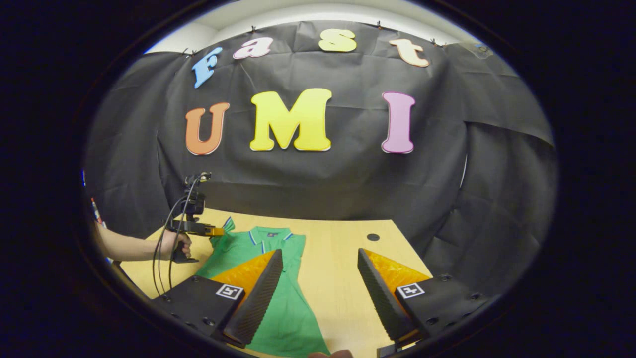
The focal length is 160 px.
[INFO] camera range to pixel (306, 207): 71.0 centimetres
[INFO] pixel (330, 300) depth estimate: 29.5 centimetres
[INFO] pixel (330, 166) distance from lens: 64.5 centimetres
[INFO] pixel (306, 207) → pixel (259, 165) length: 29.8 centimetres
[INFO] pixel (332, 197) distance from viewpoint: 68.8 centimetres
